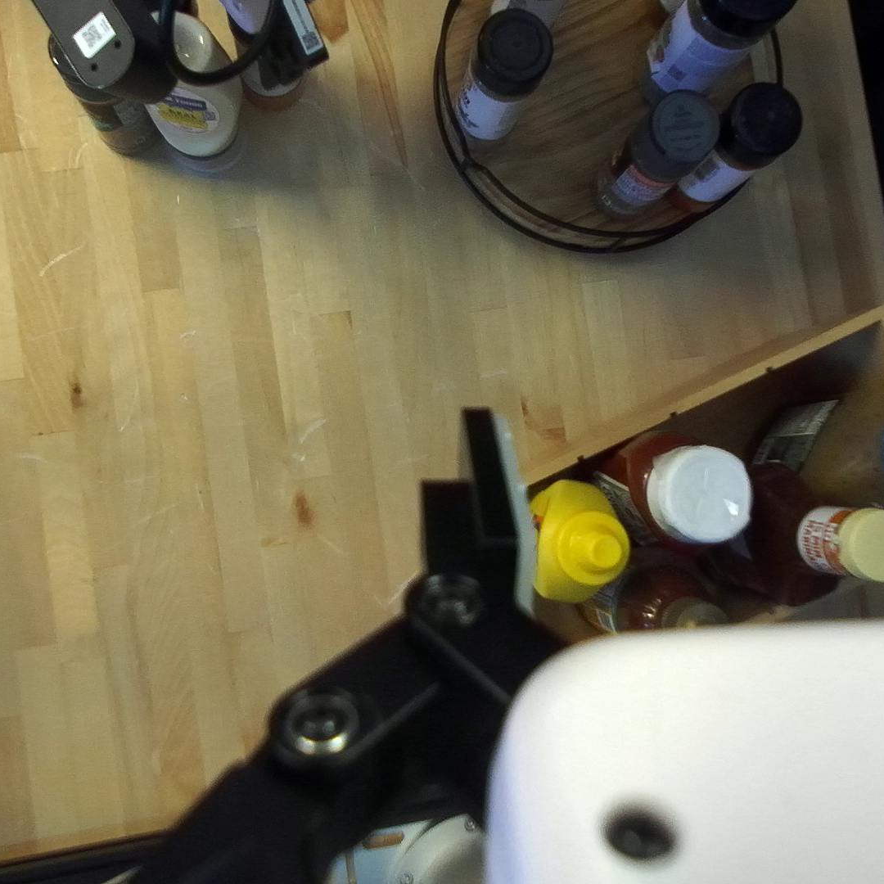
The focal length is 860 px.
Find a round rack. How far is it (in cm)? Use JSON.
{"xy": [526, 173], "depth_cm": 59.7}
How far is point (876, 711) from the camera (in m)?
0.080
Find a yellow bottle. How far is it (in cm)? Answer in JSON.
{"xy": [581, 544], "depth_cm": 45.8}
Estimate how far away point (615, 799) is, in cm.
7.5
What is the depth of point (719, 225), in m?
0.633
